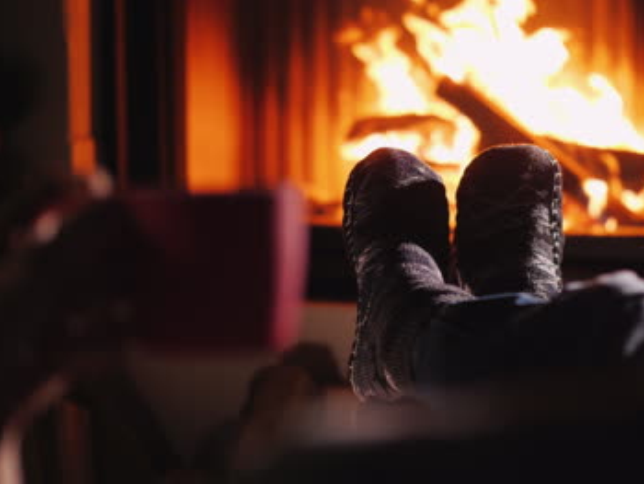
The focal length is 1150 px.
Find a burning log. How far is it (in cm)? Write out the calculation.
Pixel: (560, 149)
Endpoints: (437, 91), (641, 188)
Span in pixels = sqrt((641 - 437)**2 + (188 - 91)**2) = 226 px
Actual span ~ 27.0 cm
Depth = focal length * actual span / span in pixels = 1150 * 27.0 / 226 = 137.4 cm
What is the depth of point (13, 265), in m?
0.666
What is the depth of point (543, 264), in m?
1.244
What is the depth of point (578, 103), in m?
1.367
